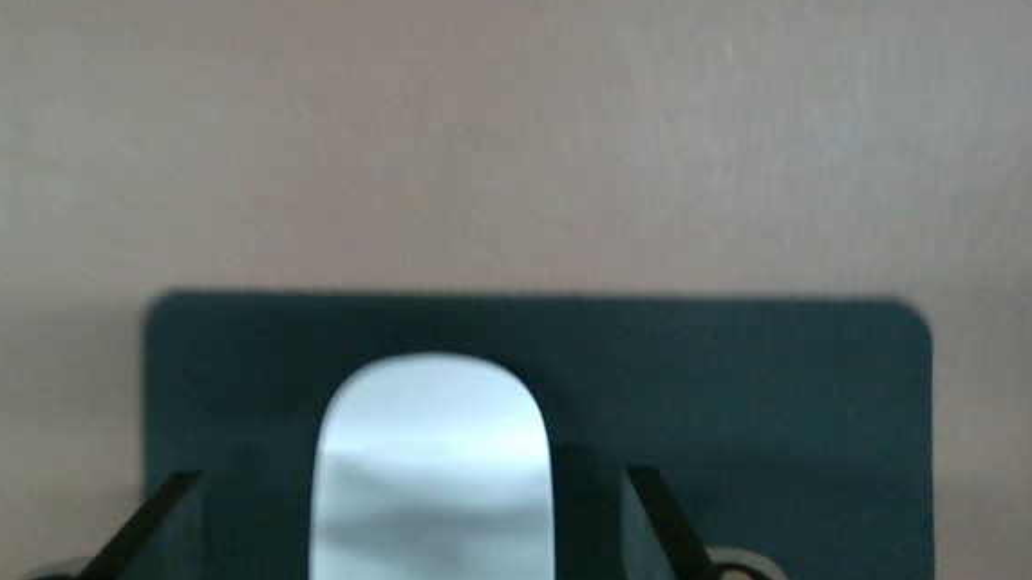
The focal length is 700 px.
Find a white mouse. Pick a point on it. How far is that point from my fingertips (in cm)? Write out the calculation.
Where the fingertips would meet: pixel (418, 482), depth ≈ 16.4 cm
White mouse: pixel (432, 501), depth ≈ 16.5 cm
Ahead = object depth − fingertip depth = 16.5 − 16.4 = 0.1 cm
Right of the fingertips ≈ 0.3 cm
Down from the fingertips ≈ 0.5 cm
Straight-line distance = √(ahead² + right² + down²) = √(0.1² + 0.3² + 0.5²) = 0.6 cm
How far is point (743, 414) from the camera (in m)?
0.174
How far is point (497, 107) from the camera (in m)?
0.179
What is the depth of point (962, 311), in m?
0.169
